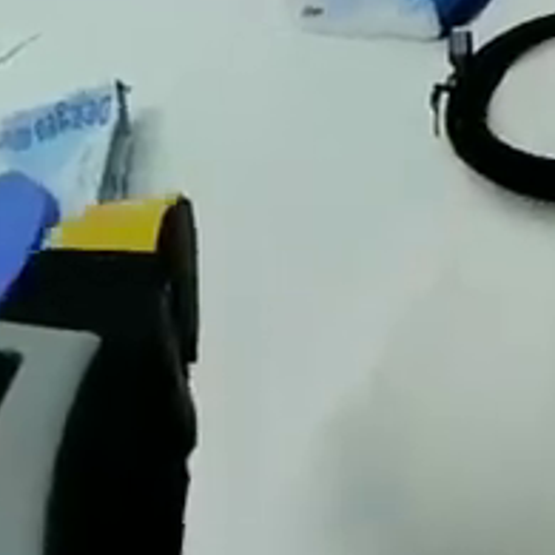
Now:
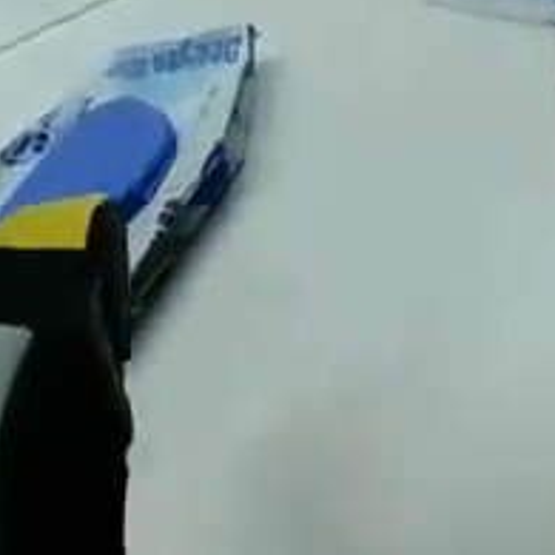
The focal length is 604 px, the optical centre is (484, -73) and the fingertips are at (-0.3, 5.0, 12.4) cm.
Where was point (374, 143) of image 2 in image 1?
[246, 196]
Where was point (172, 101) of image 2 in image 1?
[53, 169]
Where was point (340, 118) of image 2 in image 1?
[212, 171]
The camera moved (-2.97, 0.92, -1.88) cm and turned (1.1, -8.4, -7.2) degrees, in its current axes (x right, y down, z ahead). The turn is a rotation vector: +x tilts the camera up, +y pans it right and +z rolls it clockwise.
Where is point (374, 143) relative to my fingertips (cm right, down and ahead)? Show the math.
Same point in image 1: (246, 196)
Lens distortion: too large to triangulate
Depth: about 23.5 cm
Right of the camera: about -4.5 cm
Down from the camera: about 8.9 cm
From the fingertips = (right, down, depth) - fingertips = (-4.5, 8.9, 23.5) - (-0.3, 5.0, 12.4) = (-4.2, 3.9, 11.1) cm
Between the fingers? no
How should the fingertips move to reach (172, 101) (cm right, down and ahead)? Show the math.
Same point in image 1: (53, 169)
Lens distortion: too large to triangulate
Depth: about 25.2 cm
Right of the camera: about -14.9 cm
Down from the camera: about 8.3 cm
From the fingertips = (right, down, depth) - fingertips = (-14.9, 8.3, 25.2) - (-0.3, 5.0, 12.4) = (-14.6, 3.3, 12.8) cm
Between the fingers? no
